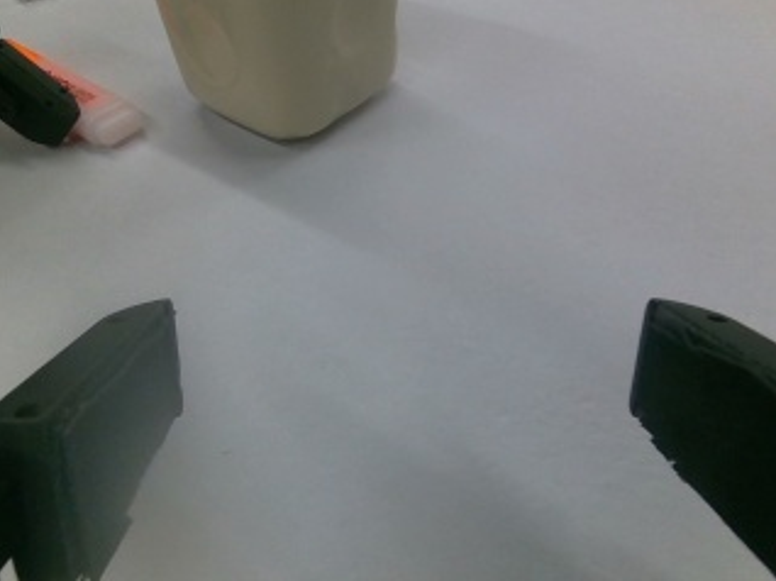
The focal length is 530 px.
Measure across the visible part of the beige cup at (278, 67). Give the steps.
True size ≈ 9.4 cm
Endpoints: (179, 67), (394, 67)
Size in the image = 394 − 179 = 215 px
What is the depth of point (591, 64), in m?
0.263
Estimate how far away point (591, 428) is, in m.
0.143
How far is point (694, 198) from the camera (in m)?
0.198
